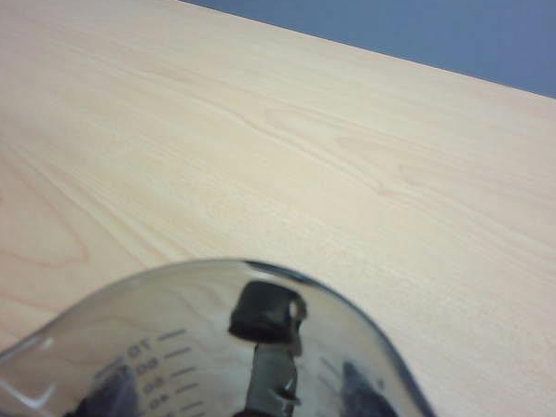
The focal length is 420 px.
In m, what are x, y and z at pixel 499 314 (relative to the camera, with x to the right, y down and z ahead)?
(0.098, 0.047, 0.188)

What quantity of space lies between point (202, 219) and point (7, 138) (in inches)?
6.21

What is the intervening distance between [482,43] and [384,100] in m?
0.128

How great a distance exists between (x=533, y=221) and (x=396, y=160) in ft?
0.288

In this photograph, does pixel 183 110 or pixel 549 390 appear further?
pixel 183 110

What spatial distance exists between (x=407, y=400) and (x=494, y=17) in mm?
365

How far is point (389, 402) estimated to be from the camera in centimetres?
15.3

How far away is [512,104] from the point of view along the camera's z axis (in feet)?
1.200

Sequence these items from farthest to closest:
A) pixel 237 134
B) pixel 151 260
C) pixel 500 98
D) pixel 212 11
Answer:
pixel 212 11
pixel 500 98
pixel 237 134
pixel 151 260

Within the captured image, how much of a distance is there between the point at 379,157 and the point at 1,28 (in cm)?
43.3

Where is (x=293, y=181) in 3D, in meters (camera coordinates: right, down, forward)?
(0.010, -0.016, 0.260)

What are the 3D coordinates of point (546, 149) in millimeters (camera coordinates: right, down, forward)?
(194, -43, 307)

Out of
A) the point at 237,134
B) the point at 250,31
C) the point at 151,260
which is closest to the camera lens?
the point at 151,260

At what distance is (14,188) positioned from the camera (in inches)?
9.46

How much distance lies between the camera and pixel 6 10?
508mm

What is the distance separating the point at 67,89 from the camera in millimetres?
344

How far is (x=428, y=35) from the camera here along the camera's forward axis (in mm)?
425

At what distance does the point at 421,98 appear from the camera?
367 millimetres

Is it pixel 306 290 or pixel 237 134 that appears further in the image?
pixel 237 134

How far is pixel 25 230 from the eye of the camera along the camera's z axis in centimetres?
21.5

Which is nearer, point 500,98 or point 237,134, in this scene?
point 237,134

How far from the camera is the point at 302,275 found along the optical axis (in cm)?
19.9

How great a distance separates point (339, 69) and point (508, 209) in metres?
0.225
